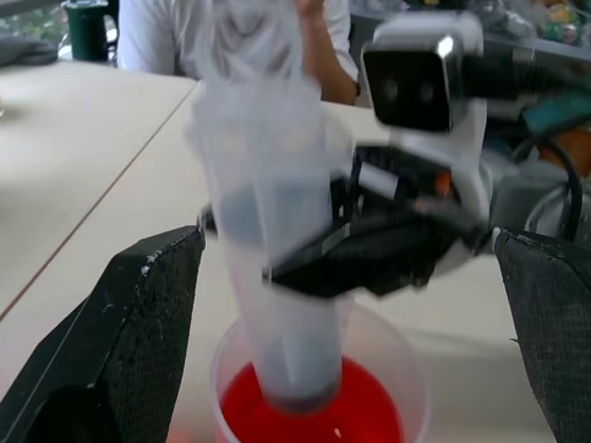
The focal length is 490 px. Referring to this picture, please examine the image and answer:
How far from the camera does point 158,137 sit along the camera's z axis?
565mm

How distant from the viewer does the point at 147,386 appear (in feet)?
0.236

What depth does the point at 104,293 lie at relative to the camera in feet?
0.235

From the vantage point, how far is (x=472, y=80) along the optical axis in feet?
0.638

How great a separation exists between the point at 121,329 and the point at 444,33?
0.577 feet

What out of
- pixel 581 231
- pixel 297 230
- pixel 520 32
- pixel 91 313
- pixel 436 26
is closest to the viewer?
pixel 91 313

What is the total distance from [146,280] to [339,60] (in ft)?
3.154

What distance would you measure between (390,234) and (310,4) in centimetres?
77.8

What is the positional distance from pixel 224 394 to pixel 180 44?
874mm

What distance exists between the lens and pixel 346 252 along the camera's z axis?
15.6cm

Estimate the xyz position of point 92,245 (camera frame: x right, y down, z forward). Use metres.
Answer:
(-0.169, 0.020, 0.403)

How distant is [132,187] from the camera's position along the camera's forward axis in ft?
1.559

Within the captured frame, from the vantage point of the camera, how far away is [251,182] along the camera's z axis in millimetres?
147

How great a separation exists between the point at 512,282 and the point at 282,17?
0.920m

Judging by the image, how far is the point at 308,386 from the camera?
201 millimetres

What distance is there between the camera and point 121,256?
8.0cm

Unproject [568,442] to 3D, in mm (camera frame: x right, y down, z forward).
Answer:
(42, 34, 74)

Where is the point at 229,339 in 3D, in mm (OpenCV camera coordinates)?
(-31, 55, 226)

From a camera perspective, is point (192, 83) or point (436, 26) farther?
point (192, 83)

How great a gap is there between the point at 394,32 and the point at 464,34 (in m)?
0.029

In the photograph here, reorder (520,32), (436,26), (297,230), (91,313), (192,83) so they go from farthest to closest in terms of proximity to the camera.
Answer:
(520,32) > (192,83) > (436,26) > (297,230) > (91,313)

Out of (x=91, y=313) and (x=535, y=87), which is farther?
(x=535, y=87)

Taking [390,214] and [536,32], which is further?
[536,32]
